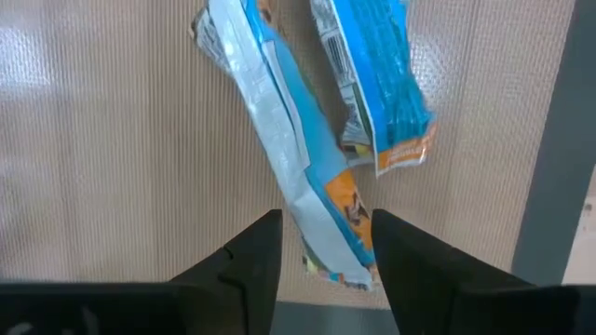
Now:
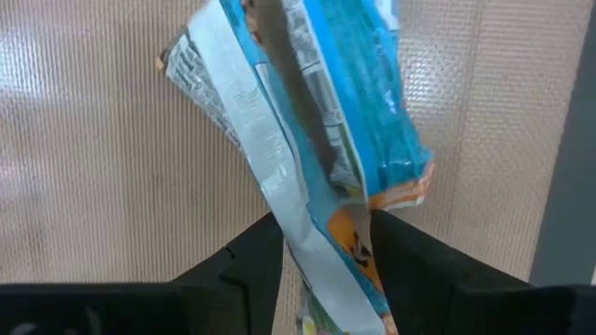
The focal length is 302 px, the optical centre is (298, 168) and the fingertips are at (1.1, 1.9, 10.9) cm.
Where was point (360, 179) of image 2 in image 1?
[371, 135]
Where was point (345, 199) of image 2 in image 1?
[353, 160]
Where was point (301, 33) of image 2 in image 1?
[321, 2]
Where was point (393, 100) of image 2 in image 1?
[401, 60]
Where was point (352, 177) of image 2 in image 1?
[363, 133]
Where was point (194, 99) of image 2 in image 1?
[220, 68]
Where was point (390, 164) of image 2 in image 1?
[397, 121]
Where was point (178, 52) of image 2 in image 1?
[202, 25]
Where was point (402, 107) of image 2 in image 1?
[409, 67]
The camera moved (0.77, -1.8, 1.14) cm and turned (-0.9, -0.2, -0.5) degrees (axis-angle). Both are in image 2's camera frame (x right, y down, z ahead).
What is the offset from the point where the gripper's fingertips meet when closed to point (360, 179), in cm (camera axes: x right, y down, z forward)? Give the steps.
Match in image 1: (371, 135)
Lens distortion: small
Without the rotation = (371, 135) rotated by (0.9, 0.2, 0.5) degrees = (373, 131)
Disparity in y = 131 - 179 = -48 px
Pixels from centre = 131 - 168 = -37 px
Depth = (focal length * move down - pixels from centre * move ahead) / disparity = (302 * (-1.8) - (-37) * 1.14) / (-48) = (-543.6 - (-42.18)) / (-48) = -501.42 / (-48) = 10.4 cm
Right of the camera = (x - centre x) * depth / focal length = (360 - 298) * 10.4 / 302 = 2.1 cm
Down from the camera = (y - centre y) * depth / focal length = (179 - 168) * 10.4 / 302 = 0.4 cm
From the fingertips = (right, down, depth) - fingertips = (2.1, 0.4, 10.4) - (1.1, 1.9, 10.9) = (1.0, -1.5, -0.5) cm
Would closing now pinch that exact spot? maybe
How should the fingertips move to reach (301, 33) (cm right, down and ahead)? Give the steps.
Match in image 1: (321, 2)
Lens distortion: small
Without the rotation = (321, 2) rotated by (0.9, 0.2, 0.5) degrees = (324, -4)
Disparity in y = -4 - 33 = -37 px
Pixels from centre = -4 - 168 = -172 px
Depth = (focal length * move down - pixels from centre * move ahead) / disparity = (302 * (-1.8) - (-172) * 1.14) / (-37) = (-543.6 - (-196.08)) / (-37) = -347.52 / (-37) = 9.4 cm
Right of the camera = (x - centre x) * depth / focal length = (301 - 298) * 9.4 / 302 = 0.1 cm
Down from the camera = (y - centre y) * depth / focal length = (33 - 168) * 9.4 / 302 = -4.2 cm
From the fingertips = (right, down, depth) - fingertips = (0.1, -4.2, 9.4) - (1.1, 1.9, 10.9) = (-1.0, -6.1, -1.5) cm
Would closing now pinch that exact spot? no
